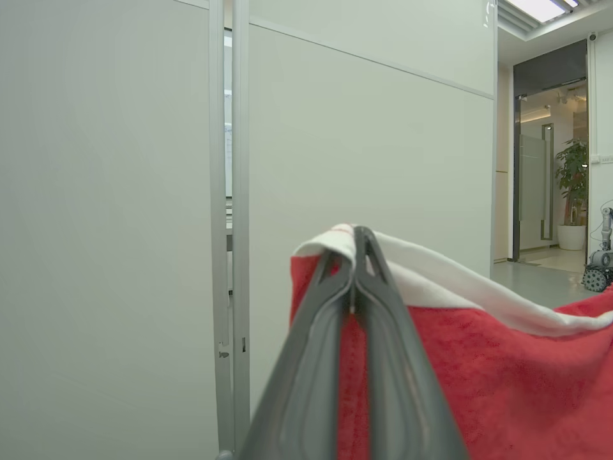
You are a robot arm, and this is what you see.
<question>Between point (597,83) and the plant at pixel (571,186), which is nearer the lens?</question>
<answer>point (597,83)</answer>
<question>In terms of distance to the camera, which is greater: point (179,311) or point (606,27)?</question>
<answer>point (606,27)</answer>
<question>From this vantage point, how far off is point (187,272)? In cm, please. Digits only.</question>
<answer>70.6</answer>
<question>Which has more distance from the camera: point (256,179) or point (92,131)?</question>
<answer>point (256,179)</answer>
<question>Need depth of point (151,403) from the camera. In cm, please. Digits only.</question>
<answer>68.7</answer>
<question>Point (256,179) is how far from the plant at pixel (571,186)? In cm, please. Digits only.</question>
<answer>447.0</answer>
